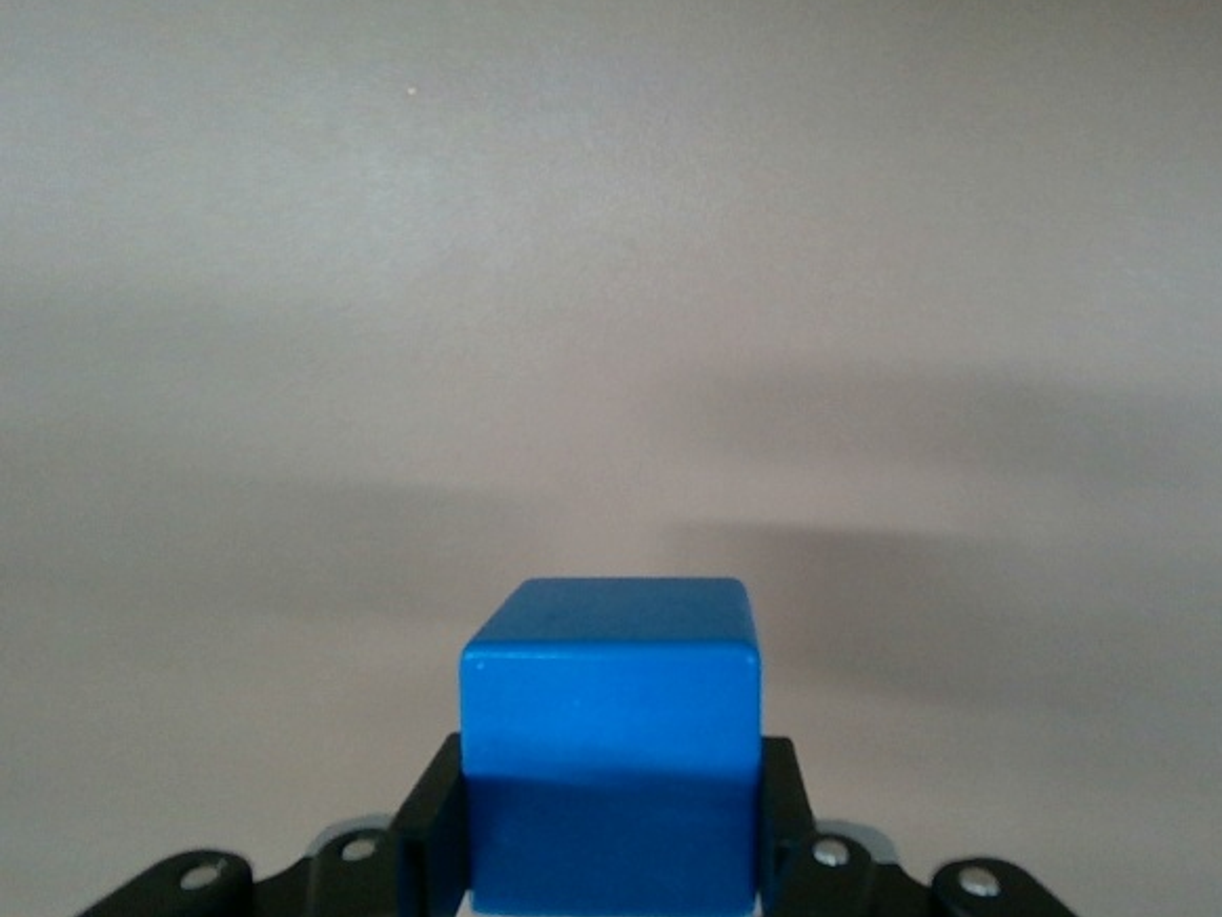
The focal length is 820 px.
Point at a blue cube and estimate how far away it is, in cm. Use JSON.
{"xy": [611, 745], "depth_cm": 13.7}
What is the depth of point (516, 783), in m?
0.137
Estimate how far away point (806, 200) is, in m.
0.271
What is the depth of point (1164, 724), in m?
0.305
